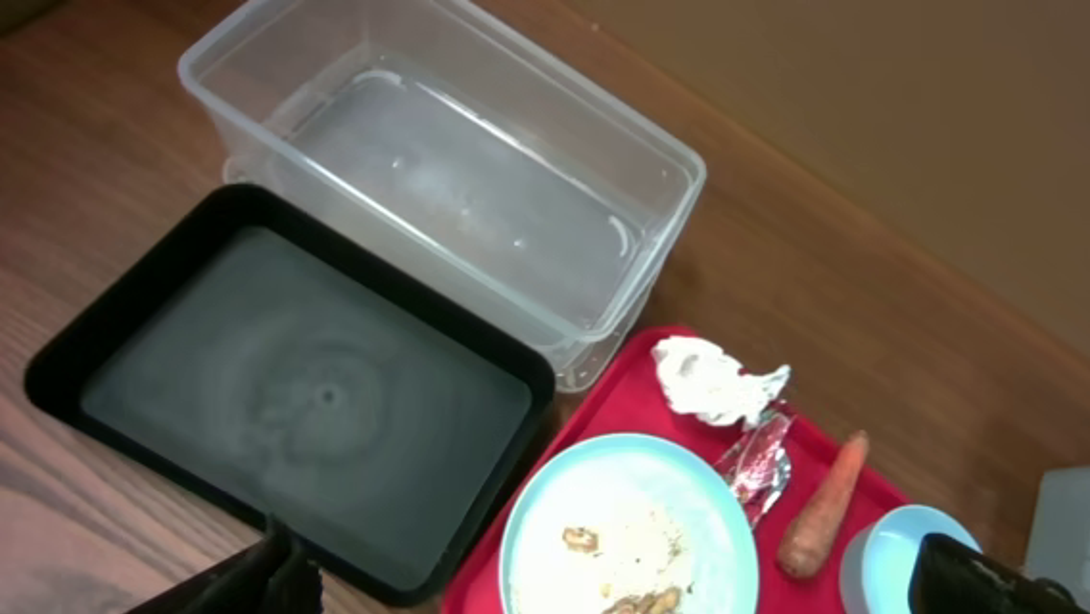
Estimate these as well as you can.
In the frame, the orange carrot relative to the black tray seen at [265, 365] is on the right.
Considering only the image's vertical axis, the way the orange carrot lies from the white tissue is down.
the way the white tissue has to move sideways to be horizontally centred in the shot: left.
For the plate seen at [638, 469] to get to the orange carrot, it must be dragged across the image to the right.
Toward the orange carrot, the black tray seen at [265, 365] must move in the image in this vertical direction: down.
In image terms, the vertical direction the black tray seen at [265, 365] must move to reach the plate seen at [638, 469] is down.
